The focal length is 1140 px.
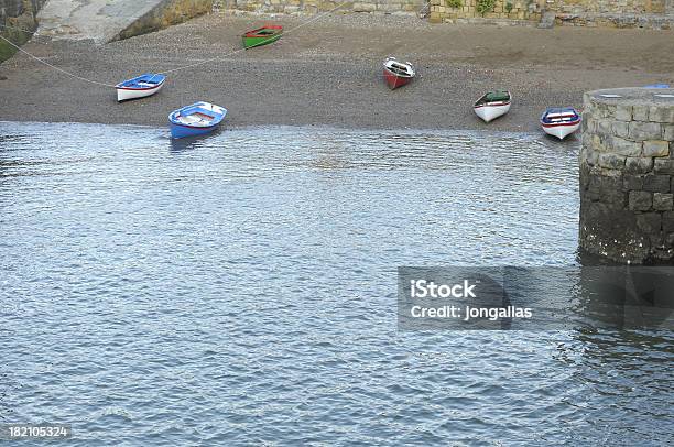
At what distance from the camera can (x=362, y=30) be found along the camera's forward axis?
172 ft

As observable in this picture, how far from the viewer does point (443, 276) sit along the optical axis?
28.2 meters

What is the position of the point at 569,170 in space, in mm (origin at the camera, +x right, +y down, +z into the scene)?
(7789, -1786, 38156)

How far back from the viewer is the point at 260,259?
97.7ft

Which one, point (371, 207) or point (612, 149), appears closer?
point (612, 149)

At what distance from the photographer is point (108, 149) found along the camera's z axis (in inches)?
1665

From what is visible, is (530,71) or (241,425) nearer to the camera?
(241,425)

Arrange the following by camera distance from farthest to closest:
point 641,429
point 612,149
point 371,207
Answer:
point 371,207
point 612,149
point 641,429

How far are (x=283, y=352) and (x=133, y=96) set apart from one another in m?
26.0

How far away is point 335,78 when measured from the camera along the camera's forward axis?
48.4 m

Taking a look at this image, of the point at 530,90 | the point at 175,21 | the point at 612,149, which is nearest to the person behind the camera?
the point at 612,149

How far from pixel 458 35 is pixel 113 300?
27.8 m

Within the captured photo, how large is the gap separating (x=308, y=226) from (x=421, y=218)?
3.25 m

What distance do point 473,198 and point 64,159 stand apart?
15162mm

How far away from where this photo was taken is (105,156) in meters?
41.1

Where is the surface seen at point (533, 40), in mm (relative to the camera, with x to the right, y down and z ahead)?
(8512, -7940, 49406)

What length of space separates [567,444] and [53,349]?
36.1 ft

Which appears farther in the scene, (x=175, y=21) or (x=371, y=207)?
(x=175, y=21)

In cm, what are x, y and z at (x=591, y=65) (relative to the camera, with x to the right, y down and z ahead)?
(1054, -653, 4716)

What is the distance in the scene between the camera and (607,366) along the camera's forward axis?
918 inches

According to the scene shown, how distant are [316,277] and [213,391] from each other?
6.67 metres

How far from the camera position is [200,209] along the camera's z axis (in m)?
34.2

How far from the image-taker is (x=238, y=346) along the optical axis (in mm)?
24484
